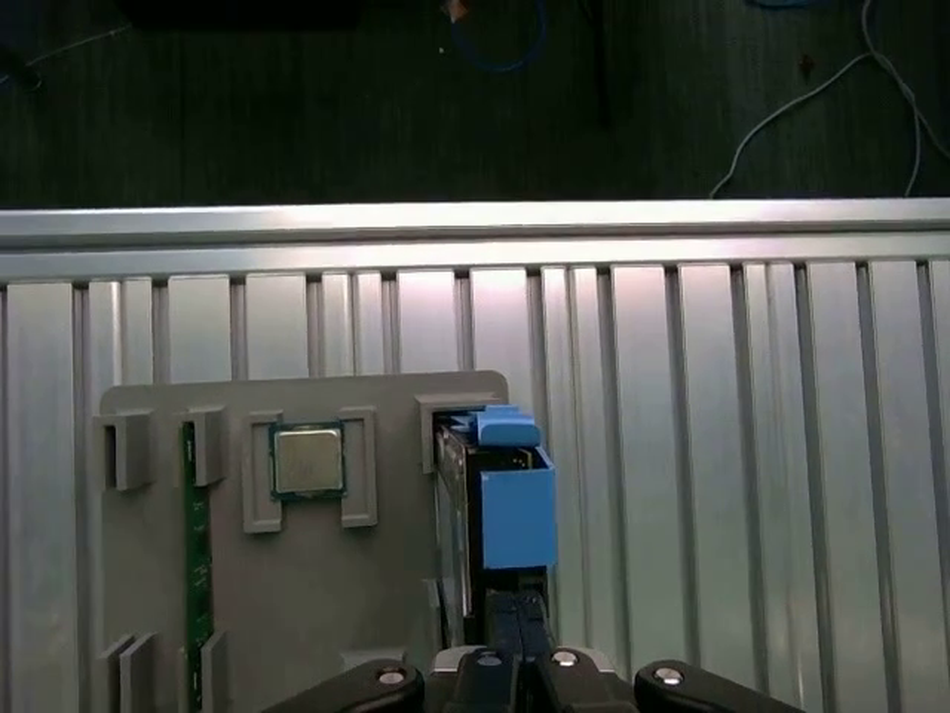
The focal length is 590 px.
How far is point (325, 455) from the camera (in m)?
0.286
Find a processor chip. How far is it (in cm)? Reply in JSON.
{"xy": [305, 452], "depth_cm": 28.5}
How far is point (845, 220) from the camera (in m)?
0.345
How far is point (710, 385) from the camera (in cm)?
33.1
